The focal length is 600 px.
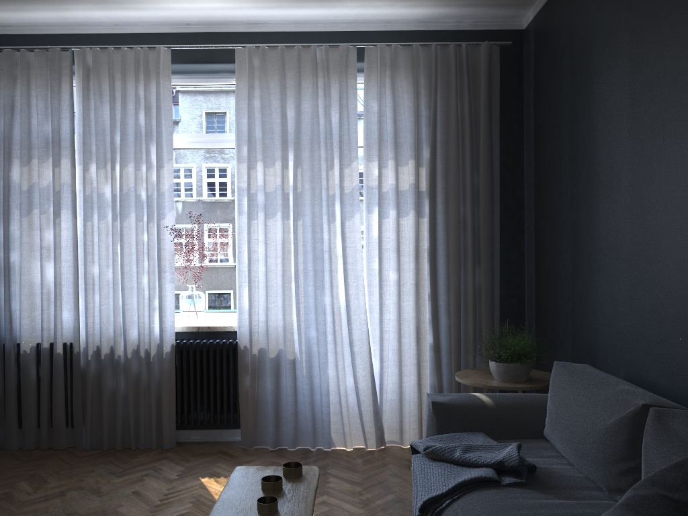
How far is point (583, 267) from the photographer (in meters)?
3.29

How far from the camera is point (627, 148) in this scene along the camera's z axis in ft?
9.11

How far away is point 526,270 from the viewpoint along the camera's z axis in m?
4.31

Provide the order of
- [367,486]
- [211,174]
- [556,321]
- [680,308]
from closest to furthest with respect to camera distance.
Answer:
[680,308] → [367,486] → [556,321] → [211,174]

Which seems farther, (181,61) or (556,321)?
(181,61)

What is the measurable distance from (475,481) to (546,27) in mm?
2923

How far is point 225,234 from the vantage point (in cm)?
452

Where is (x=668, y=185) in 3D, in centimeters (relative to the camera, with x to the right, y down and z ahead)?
(132, -33, 243)

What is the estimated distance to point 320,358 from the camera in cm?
408

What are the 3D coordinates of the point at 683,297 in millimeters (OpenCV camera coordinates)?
(1329, 117, 2331)

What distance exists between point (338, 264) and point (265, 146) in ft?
3.11

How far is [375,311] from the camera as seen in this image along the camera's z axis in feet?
13.6

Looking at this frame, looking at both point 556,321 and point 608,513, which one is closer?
point 608,513

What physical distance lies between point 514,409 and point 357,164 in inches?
78.4

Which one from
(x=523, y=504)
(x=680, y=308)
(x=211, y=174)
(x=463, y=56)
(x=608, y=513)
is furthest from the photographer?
(x=211, y=174)

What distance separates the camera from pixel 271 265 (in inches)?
161

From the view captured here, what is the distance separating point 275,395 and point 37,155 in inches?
92.4

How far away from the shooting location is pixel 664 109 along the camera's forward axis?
246 centimetres

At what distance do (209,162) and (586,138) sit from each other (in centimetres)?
266

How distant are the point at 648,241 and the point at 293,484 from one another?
1.81 metres

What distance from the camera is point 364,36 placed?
14.1ft

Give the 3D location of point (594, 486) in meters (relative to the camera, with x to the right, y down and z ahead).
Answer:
(0.97, 0.85, 2.31)

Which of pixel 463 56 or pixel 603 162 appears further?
pixel 463 56
